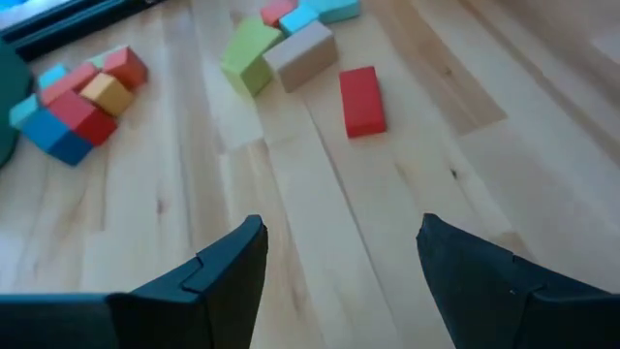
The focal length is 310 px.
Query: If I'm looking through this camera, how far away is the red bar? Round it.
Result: 25 centimeters.
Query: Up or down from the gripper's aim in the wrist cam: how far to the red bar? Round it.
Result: Up 3 centimeters.
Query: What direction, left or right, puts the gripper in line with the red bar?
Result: Right.
